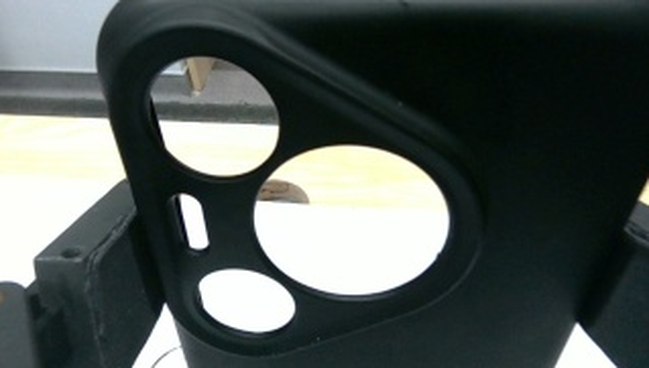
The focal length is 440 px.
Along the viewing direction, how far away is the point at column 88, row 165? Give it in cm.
30.6 centimetres
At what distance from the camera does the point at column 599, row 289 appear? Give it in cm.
7.5 centimetres
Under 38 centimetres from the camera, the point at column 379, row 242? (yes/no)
Yes
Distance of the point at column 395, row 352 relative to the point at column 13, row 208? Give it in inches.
10.4 inches
